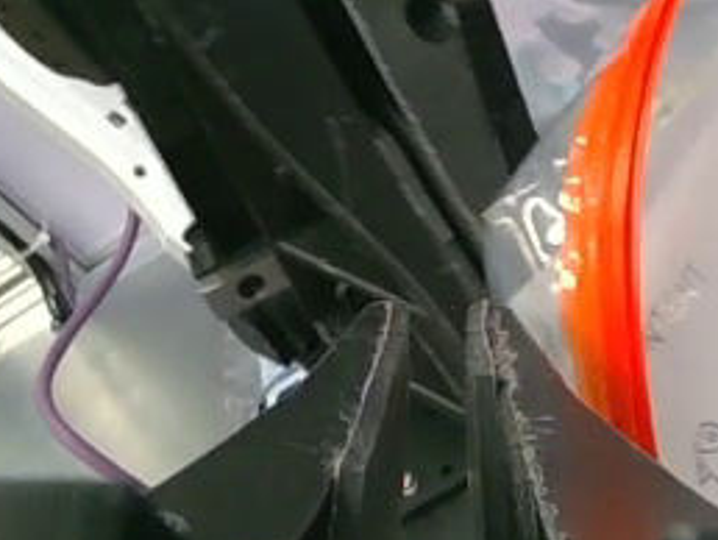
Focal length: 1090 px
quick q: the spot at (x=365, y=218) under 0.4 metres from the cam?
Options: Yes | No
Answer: Yes
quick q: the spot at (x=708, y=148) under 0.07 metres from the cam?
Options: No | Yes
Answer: No
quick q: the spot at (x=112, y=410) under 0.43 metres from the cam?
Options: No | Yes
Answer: No
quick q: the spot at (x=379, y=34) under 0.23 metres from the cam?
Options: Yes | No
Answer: Yes
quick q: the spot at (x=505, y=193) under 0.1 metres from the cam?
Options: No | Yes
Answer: No
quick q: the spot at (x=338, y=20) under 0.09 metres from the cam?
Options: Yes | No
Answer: No
